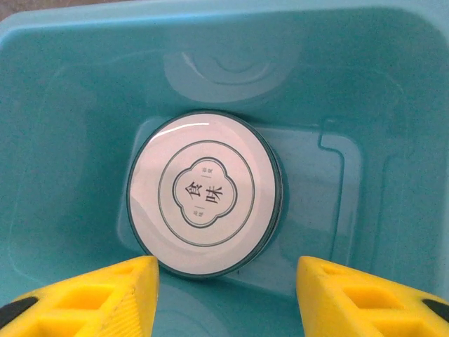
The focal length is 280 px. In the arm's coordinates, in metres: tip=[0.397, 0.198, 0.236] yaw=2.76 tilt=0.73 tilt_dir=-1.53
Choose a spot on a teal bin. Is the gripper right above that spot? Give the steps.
Teal bin: pixel (340, 82)
Spot straight below the gripper: (298, 236)
Offset right in the image ≈ 0.047 m
Offset up in the image ≈ 0.111 m
Image right, in the arm's axes = (cos(yaw), sin(yaw)) = (cos(2.76), sin(2.76)) = (-0.928, 0.372)
Image up, in the arm's axes = (-sin(yaw), cos(yaw)) = (-0.372, -0.928)
Move = offset right * image right + offset up * image up = 0.047 * (-0.928, 0.372) + 0.111 * (-0.372, -0.928) = (-0.085, -0.086) m
New position = tip + move = (0.397, 0.198) + (-0.085, -0.086) = (0.312, 0.112) m
Distance to move = sqrt((-0.085)^2 + (-0.086)^2) = 0.121 m
Lined up (within 0.02 m)? 0.121 >= 0.02, so no
